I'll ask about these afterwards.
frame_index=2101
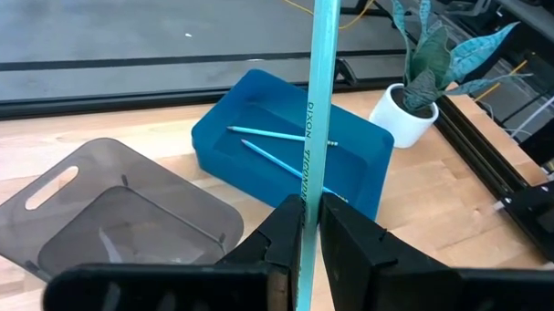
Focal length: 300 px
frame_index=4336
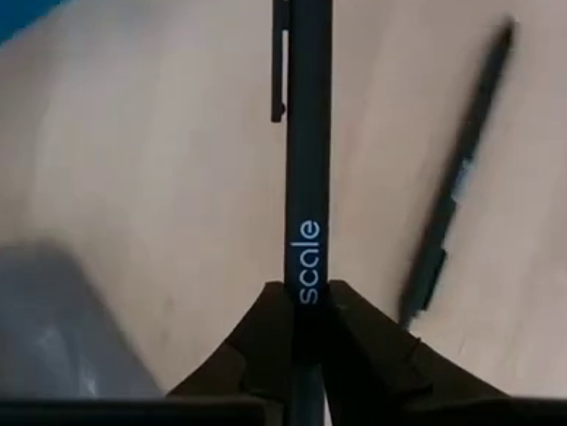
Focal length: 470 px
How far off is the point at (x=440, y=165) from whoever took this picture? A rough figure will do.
0.22 meters.
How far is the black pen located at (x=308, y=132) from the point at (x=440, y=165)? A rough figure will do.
0.14 meters.
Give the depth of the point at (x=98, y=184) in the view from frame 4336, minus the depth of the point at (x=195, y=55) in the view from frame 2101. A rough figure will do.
-1.85 meters.
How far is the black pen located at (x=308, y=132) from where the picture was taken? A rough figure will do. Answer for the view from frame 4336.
0.10 meters.
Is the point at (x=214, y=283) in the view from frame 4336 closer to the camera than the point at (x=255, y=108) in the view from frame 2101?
Yes.
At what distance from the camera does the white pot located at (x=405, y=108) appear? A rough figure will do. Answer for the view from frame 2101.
0.52 meters.
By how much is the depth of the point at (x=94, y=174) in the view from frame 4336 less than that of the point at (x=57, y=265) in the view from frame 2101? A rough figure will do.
0.09 meters.
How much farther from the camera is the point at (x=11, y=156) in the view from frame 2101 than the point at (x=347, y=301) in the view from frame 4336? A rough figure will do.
0.28 meters.
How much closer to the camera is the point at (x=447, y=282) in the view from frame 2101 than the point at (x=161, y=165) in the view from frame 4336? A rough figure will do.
0.18 meters.
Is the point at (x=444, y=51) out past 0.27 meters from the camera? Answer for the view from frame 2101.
Yes.
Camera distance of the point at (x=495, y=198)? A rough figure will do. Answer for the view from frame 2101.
0.53 meters.
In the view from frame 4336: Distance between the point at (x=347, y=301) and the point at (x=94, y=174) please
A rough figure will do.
0.16 meters.
